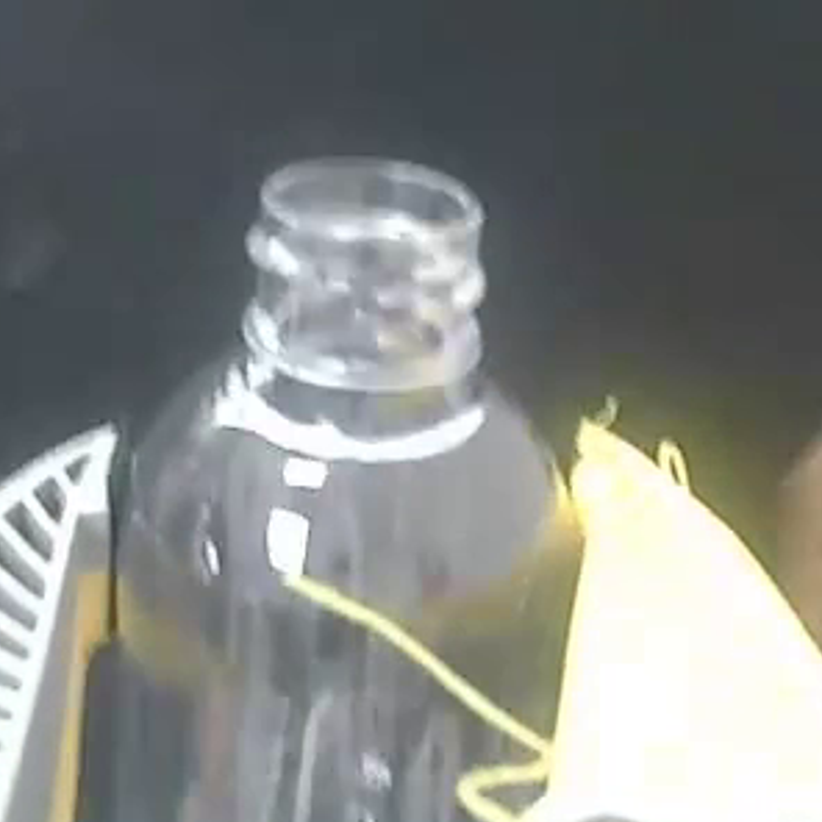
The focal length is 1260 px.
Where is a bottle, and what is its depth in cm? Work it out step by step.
Location: (348, 456)
Endpoints: (114, 543), (575, 549)
Size in pixels = √((575 − 114)² + (549 − 543)²) = 461 px
Real size ≈ 4.2 cm
Distance from the camera = focal length × real size / size in pixels = 1260 × 4.2 / 461 = 11.5 cm
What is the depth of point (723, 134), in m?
0.373
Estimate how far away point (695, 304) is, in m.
0.336
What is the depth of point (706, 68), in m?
0.389
